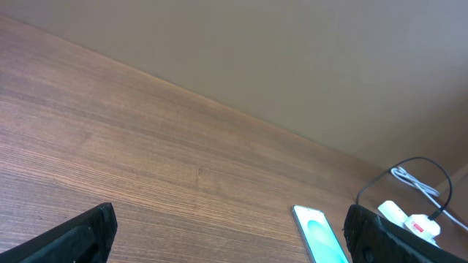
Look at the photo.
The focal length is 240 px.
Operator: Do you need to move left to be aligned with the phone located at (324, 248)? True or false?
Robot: False
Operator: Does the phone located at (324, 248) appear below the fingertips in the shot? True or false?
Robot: True
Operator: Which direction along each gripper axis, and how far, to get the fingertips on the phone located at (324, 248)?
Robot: Right: 138 millimeters; down: 246 millimeters; forward: 174 millimeters
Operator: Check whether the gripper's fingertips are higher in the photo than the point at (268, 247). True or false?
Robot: True
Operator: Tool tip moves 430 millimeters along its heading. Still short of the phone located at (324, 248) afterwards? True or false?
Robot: False
